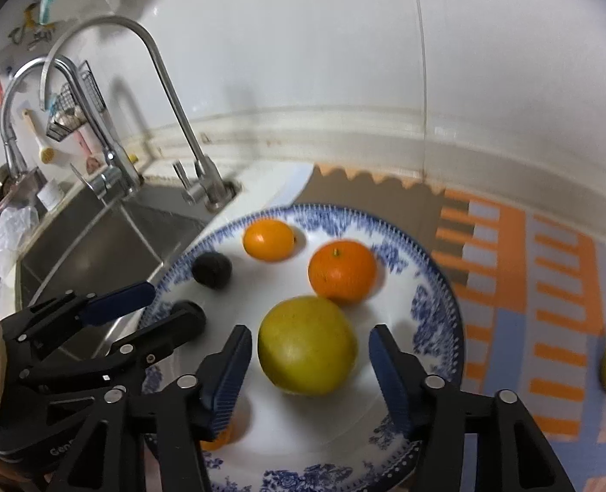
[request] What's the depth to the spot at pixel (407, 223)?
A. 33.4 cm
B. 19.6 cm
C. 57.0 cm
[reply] B. 19.6 cm
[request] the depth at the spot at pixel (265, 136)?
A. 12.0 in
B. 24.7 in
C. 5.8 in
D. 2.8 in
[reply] A. 12.0 in
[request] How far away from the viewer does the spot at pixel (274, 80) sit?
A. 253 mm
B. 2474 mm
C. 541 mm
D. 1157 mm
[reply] A. 253 mm
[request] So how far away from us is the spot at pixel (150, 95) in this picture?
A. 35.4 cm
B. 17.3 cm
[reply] A. 35.4 cm
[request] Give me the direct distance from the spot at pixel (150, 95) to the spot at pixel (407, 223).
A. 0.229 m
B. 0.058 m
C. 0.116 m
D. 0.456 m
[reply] D. 0.456 m
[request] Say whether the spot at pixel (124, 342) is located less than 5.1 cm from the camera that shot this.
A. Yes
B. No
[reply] B. No
